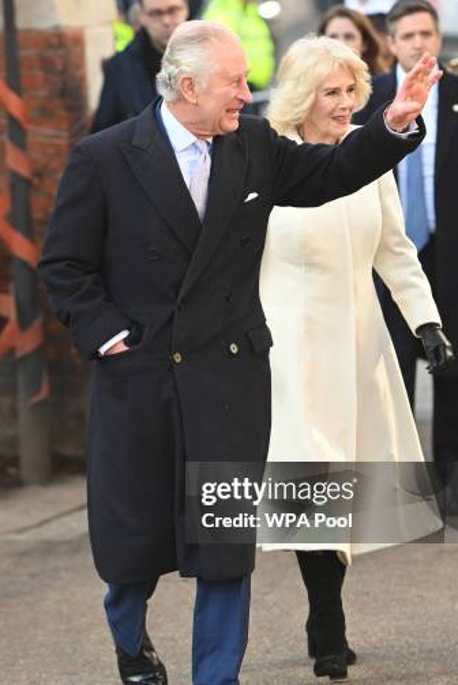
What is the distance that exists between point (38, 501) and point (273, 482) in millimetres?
5342

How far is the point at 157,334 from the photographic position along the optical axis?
35.1 feet

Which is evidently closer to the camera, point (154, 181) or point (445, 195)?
point (154, 181)

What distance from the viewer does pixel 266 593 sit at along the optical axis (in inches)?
549

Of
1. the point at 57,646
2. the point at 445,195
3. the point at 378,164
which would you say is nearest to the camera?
the point at 378,164

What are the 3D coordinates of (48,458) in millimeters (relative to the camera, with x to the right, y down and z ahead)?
(-795, 510, 17986)

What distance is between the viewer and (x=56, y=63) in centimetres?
1774

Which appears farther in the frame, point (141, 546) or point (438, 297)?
point (438, 297)

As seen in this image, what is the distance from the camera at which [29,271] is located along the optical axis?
1758 cm

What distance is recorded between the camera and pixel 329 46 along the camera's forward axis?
12074 millimetres

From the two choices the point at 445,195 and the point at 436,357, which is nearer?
the point at 436,357

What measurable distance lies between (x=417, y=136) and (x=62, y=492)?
7337 mm

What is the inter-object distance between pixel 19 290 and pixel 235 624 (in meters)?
6.88

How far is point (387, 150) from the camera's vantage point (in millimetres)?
10516

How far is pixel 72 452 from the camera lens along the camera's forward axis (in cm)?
1839

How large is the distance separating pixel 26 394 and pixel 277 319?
558 cm

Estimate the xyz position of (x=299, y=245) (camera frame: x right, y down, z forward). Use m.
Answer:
(0.21, -0.29, 12.15)

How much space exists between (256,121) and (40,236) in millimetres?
6846

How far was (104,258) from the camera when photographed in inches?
428

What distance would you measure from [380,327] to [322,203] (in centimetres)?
134

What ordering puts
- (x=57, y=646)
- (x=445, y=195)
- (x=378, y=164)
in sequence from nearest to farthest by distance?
(x=378, y=164)
(x=57, y=646)
(x=445, y=195)

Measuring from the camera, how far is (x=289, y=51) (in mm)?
12270

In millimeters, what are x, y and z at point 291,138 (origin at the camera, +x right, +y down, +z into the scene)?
(182, -601, 12010)
